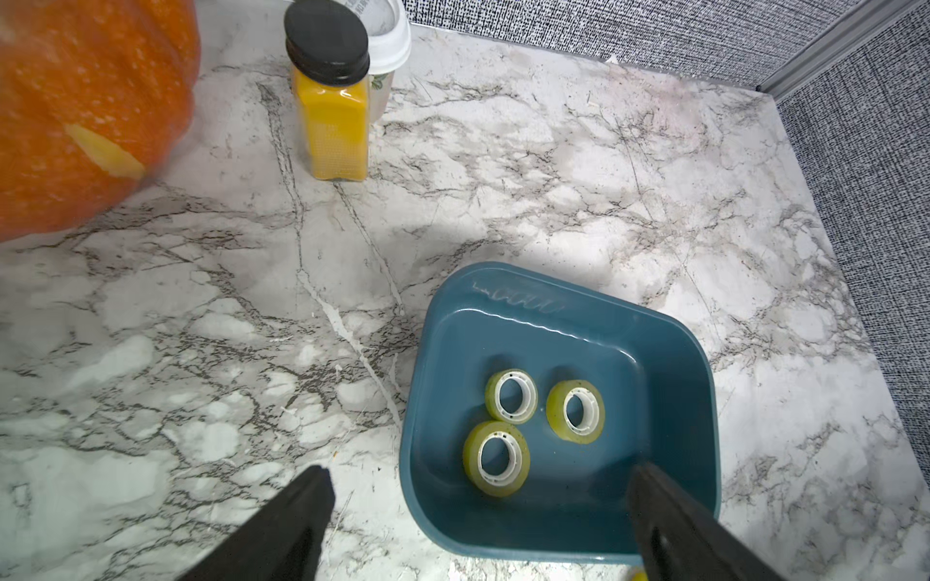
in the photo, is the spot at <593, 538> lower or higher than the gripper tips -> lower
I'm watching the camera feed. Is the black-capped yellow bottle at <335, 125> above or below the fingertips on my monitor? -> above
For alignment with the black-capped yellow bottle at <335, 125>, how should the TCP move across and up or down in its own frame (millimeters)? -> 87 mm left; 86 mm up
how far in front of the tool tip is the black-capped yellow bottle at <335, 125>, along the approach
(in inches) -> 6.4 in
